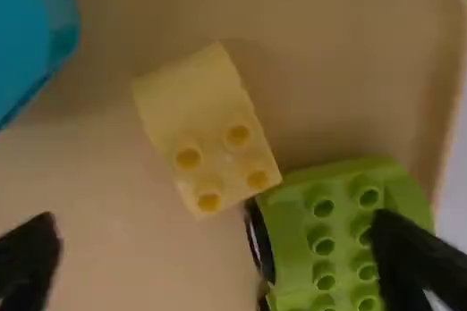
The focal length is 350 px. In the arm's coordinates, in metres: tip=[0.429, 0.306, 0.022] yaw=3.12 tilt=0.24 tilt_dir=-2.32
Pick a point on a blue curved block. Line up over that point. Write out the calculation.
Blue curved block: pixel (1, 51)
Where the gripper would land: (206, 194)
Offset right in the image ≈ -0.049 m
Offset up in the image ≈ 0.049 m
Image right, in the arm's axes = (cos(yaw), sin(yaw)) = (cos(3.12), sin(3.12)) = (-1.000, 0.022)
Image up, in the arm's axes = (-sin(yaw), cos(yaw)) = (-0.022, -1.000)
Move = offset right * image right + offset up * image up = -0.049 * (-1.000, 0.022) + 0.049 * (-0.022, -1.000) = (0.048, -0.050) m
Target = tip + move = (0.429, 0.306) + (0.048, -0.050) = (0.477, 0.256) m
Length of the move = sqrt(0.048^2 + (-0.050)^2) = 0.069 m
Lined up before moving (within 0.02 m)? 0.069 >= 0.02, so no
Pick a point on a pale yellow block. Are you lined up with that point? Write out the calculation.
Pale yellow block: pixel (195, 108)
Where the gripper would land: (206, 194)
Offset right in the image ≈ -0.003 m
Offset up in the image ≈ 0.029 m
Image right, in the arm's axes = (cos(yaw), sin(yaw)) = (cos(3.12), sin(3.12)) = (-1.000, 0.022)
Image up, in the arm's axes = (-sin(yaw), cos(yaw)) = (-0.022, -1.000)
Move = offset right * image right + offset up * image up = -0.003 * (-1.000, 0.022) + 0.029 * (-0.022, -1.000) = (0.002, -0.029) m
Target = tip + move = (0.429, 0.306) + (0.002, -0.029) = (0.431, 0.277) m
Length of the move = sqrt(0.002^2 + (-0.029)^2) = 0.029 m
Lined up (within 0.02 m)? 0.029 >= 0.02, so no
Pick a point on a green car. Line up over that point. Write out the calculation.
Green car: pixel (309, 222)
Where the gripper would land: (206, 194)
Offset right in the image ≈ 0.036 m
Offset up in the image ≈ -0.014 m
Image right, in the arm's axes = (cos(yaw), sin(yaw)) = (cos(3.12), sin(3.12)) = (-1.000, 0.022)
Image up, in the arm's axes = (-sin(yaw), cos(yaw)) = (-0.022, -1.000)
Move = offset right * image right + offset up * image up = 0.036 * (-1.000, 0.022) + (-0.014) * (-0.022, -1.000) = (-0.036, 0.015) m
Target = tip + move = (0.429, 0.306) + (-0.036, 0.015) = (0.393, 0.321) m
Length of the move = sqrt((-0.036)^2 + 0.015^2) = 0.039 m
Lined up before moving (within 0.02 m)? 0.039 >= 0.02, so no
